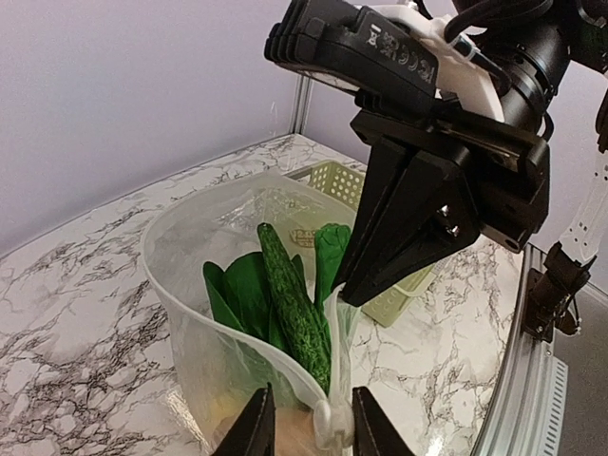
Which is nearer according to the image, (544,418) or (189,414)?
(189,414)

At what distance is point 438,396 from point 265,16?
81.5 cm

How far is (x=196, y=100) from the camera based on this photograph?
2.014 feet

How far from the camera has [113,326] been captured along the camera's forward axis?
13.66 inches

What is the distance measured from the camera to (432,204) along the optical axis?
4.92 inches

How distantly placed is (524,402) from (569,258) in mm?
240

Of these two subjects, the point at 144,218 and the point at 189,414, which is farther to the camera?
the point at 144,218

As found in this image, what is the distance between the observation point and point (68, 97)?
0.39 metres

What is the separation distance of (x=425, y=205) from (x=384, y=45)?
0.07m

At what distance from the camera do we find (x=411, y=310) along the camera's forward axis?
458 millimetres

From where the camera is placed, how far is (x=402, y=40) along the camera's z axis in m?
0.08

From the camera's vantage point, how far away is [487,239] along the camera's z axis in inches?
25.64

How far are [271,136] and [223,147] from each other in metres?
0.17

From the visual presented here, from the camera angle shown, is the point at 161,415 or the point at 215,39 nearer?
the point at 161,415

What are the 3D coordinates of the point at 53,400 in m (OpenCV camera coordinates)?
(-0.291, 0.188, 0.249)

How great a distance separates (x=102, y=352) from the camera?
315 millimetres

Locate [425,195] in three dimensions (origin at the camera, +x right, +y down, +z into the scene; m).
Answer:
(0.046, -0.016, 0.123)

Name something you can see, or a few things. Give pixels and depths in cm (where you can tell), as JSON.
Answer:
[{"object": "green cucumber", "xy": [294, 306], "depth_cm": 21.2}, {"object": "zipper strip", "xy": [334, 418]}]
